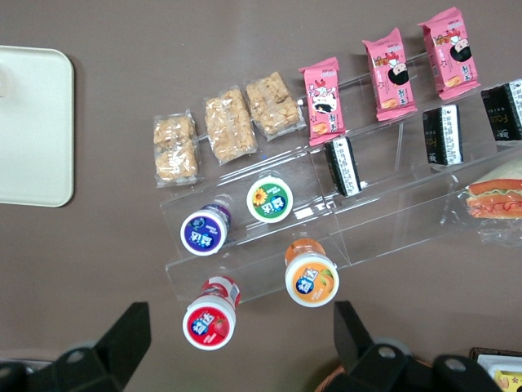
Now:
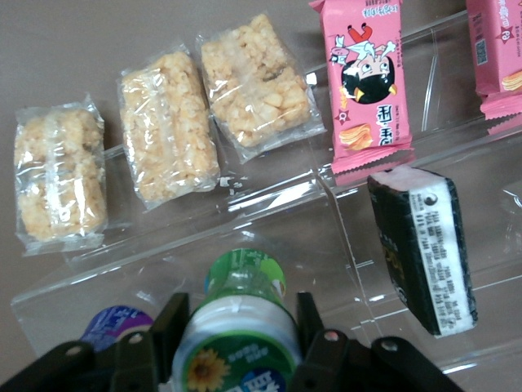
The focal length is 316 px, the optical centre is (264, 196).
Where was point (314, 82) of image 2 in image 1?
[301, 104]
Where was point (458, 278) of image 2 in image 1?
[352, 173]
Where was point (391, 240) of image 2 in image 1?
[330, 163]
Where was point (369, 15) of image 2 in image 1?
[324, 76]
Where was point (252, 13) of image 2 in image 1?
[271, 70]
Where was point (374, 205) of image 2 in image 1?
[325, 152]
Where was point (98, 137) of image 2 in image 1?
[192, 130]
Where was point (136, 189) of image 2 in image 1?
[215, 154]
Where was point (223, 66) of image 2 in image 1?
[258, 96]
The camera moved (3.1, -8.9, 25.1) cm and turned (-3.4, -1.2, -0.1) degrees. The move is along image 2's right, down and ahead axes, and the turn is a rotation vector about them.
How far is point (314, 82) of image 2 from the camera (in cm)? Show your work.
Match in image 1: (301, 104)
Lens distortion: small
Without the rotation = (301, 104) rotated by (3.4, 1.2, 0.1) degrees = (309, 83)
Disparity in x = 309 − 314 = -5 px, too small to triangulate
Depth ≈ 25.9 cm
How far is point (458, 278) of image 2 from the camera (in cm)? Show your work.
Match in image 1: (352, 173)
Lens distortion: small
Without the rotation = (352, 173) rotated by (3.4, 1.2, 0.1) degrees = (360, 154)
Disparity in y = 154 − 278 = -124 px
Pixels from centre = 154 − 196 = -42 px
Depth = (focal length × move down − pixels from centre × move ahead) / disparity = (316 × (-8.9) − (-42) × 25.1) / (-124) = (-2812.4 − (-1054.2)) / (-124) = -1758.2 / (-124) = 14.2 cm
